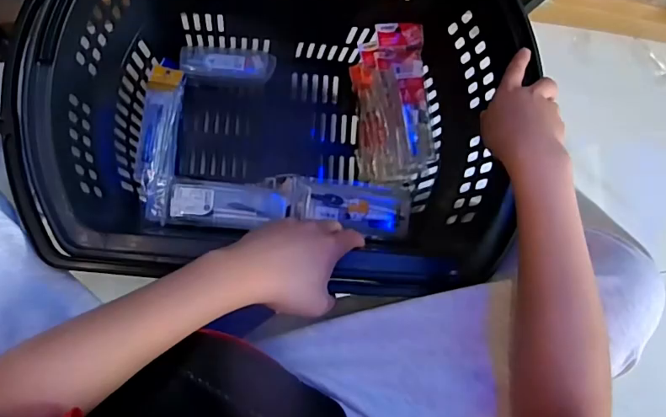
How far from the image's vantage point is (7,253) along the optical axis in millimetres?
358

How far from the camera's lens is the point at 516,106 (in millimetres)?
393

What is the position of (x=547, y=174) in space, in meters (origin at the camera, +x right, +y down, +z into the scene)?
(0.153, -0.024, 0.346)

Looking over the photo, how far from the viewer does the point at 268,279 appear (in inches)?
14.54

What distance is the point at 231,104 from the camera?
29.73 inches

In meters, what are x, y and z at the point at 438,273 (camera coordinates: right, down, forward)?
(0.093, 0.055, 0.443)

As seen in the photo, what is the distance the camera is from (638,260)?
1.268 ft

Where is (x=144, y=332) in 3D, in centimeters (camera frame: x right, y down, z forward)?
(-12.3, 8.2, 31.9)

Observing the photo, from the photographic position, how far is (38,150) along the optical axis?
39.6 cm

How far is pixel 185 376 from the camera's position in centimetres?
33.1

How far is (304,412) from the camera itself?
0.352m

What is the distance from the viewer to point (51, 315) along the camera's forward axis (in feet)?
1.237
